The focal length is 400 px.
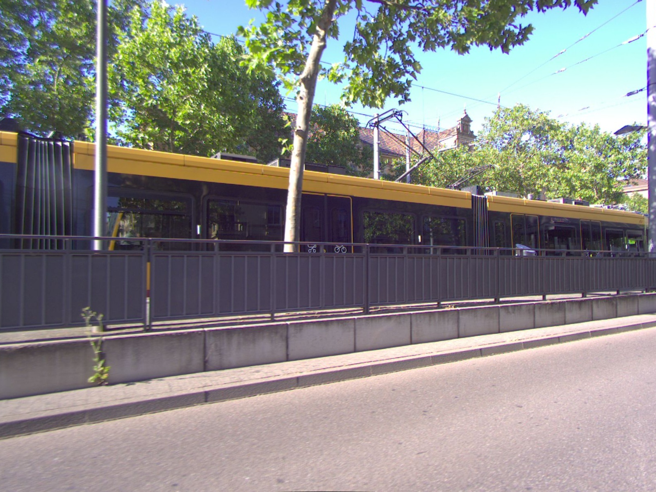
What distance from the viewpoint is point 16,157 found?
6838 mm

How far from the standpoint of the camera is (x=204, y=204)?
412 inches

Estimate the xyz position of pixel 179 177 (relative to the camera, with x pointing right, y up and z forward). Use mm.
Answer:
(-2980, 1321, 8091)

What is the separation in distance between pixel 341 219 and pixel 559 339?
5.26 metres

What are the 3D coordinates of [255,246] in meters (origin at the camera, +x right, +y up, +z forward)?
(-0.87, -0.01, 4.82)

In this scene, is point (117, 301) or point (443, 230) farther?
point (443, 230)

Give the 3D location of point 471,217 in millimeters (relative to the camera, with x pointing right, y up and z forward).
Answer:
(4417, 826, 12431)

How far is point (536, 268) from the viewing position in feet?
25.7

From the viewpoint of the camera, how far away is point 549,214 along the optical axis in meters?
14.5

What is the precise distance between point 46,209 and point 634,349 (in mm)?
9806

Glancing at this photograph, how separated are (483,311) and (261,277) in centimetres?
397

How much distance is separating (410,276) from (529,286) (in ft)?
9.76

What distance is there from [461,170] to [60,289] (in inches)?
1511

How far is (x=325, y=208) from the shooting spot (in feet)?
40.0

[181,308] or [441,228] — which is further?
[441,228]

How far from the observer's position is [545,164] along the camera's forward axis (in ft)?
126

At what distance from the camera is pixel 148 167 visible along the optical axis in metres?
7.75

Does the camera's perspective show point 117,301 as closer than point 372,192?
Yes

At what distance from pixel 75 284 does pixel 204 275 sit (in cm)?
125

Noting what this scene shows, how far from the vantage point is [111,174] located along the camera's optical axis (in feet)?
24.2

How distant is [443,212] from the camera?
1180cm

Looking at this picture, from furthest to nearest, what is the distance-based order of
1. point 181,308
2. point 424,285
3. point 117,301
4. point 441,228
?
point 441,228 > point 424,285 > point 181,308 > point 117,301

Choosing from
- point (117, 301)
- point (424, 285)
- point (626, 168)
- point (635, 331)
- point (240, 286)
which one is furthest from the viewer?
point (626, 168)
